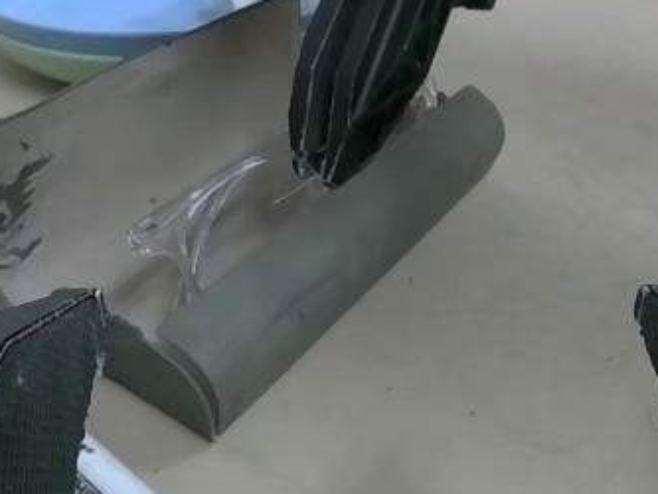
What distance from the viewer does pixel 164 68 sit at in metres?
0.231

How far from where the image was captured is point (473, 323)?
0.213 meters

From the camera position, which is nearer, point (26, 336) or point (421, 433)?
point (26, 336)

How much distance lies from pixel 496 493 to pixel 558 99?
0.198 metres

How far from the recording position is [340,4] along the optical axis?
222 mm

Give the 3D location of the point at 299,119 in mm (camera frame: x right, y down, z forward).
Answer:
(-8, -36, 222)

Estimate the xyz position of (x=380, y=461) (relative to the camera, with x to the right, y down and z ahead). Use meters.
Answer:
(0.012, 0.048, 0.175)

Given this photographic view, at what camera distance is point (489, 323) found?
0.213m

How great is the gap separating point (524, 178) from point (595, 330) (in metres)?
0.076

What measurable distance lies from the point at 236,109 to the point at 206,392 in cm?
12.2

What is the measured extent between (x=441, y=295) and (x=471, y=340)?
0.019 metres

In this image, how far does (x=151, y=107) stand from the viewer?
231 millimetres

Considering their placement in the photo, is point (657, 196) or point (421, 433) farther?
point (657, 196)

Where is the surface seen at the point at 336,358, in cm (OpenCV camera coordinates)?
(0.2, 2.9, 20.1)

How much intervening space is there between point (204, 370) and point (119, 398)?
3.5cm

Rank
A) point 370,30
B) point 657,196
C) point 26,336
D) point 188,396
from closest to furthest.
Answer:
1. point 26,336
2. point 188,396
3. point 370,30
4. point 657,196

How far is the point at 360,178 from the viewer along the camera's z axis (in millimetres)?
217

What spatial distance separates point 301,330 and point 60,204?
79 mm

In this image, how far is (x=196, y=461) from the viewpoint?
0.174 m

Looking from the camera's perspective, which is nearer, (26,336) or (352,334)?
(26,336)

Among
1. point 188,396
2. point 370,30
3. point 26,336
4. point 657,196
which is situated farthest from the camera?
point 657,196

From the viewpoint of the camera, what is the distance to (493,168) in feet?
0.902

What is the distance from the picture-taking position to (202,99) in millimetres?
247
